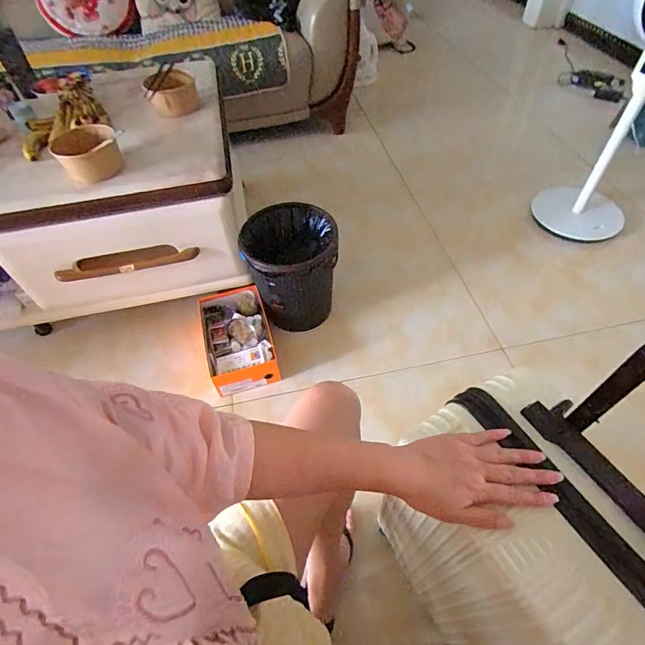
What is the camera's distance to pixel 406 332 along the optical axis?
3.993 feet

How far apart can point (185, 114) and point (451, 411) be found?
1.047 metres

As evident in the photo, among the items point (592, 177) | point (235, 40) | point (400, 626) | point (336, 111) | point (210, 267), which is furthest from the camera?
point (336, 111)

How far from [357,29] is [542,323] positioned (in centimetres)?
135.3

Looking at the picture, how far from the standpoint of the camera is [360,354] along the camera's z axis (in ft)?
3.883

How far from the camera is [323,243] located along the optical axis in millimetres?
1123

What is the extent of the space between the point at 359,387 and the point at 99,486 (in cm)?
88.2

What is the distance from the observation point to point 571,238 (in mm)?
1372

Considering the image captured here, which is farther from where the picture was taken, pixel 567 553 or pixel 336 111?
pixel 336 111

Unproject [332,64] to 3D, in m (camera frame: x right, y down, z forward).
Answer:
(0.040, -1.076, 1.686)

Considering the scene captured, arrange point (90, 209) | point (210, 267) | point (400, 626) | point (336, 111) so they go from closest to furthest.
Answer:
1. point (400, 626)
2. point (90, 209)
3. point (210, 267)
4. point (336, 111)

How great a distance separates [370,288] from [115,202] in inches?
31.27

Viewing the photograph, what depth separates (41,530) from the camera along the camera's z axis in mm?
216

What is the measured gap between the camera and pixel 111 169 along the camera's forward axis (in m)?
0.910

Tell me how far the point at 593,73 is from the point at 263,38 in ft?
5.016

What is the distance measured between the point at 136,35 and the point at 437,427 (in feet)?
6.028

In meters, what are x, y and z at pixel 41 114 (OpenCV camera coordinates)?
(-0.693, -0.511, 0.995)

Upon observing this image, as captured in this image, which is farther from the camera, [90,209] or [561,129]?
[561,129]

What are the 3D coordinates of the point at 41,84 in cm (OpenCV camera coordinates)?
(-70.9, -60.0, 101.9)

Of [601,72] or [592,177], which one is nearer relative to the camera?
[592,177]

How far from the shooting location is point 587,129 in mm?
1797

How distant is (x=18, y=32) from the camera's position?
1.436 m

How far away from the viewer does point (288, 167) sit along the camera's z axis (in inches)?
65.71
